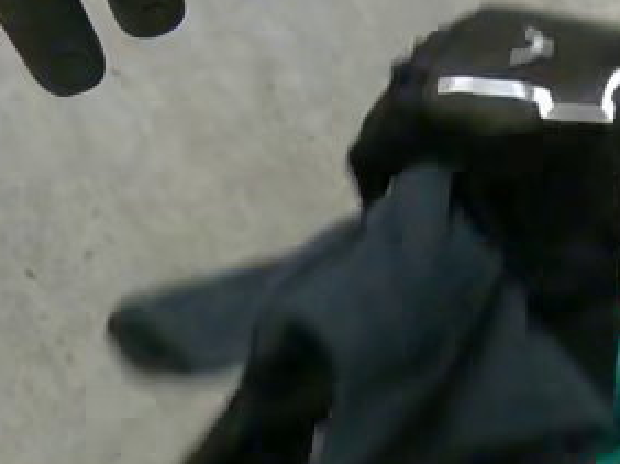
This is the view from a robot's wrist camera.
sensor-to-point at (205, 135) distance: 90.7 cm
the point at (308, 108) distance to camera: 102.9 cm
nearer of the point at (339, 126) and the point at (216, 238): The point at (216, 238)
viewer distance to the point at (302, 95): 102.8 cm
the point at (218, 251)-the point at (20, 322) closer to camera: The point at (20, 322)
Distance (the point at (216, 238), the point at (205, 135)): 11.3 cm
